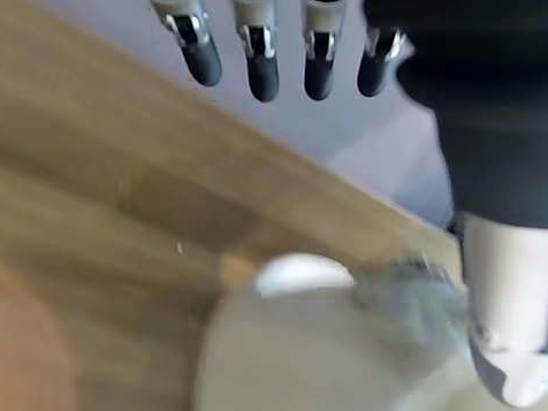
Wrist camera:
distance between the surface at (6, 371) and the surface at (446, 131):
19 cm
farther one between the surface at (479, 181) and the surface at (298, 362):
the surface at (298, 362)
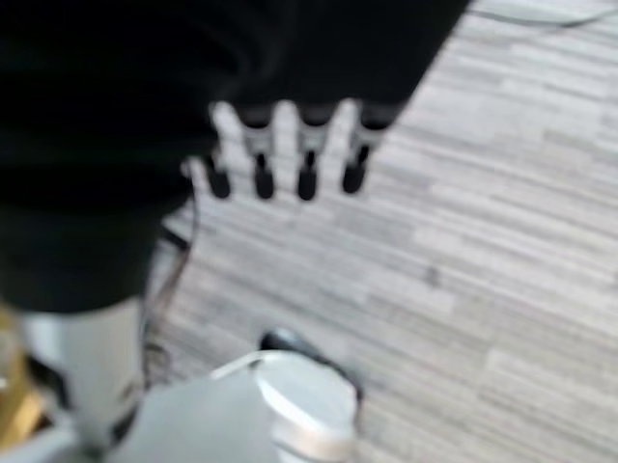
distance between the surface at (487, 245) and the surface at (448, 376):
25 cm
farther one between the surface at (476, 53) and the surface at (448, 376):
the surface at (476, 53)
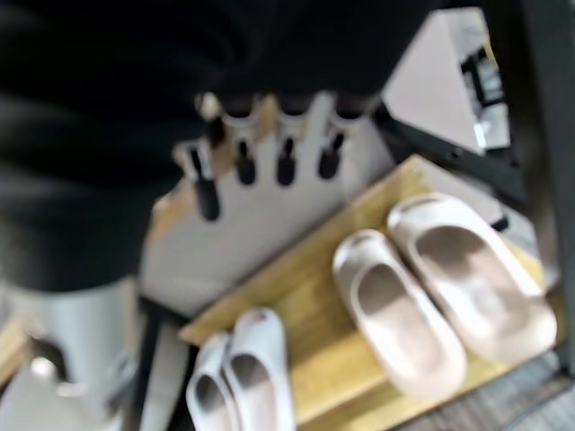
distance between the surface at (231, 136) and the surface at (554, 151):
19 cm
farther one between the surface at (488, 301) and the surface at (495, 404):
the surface at (495, 404)
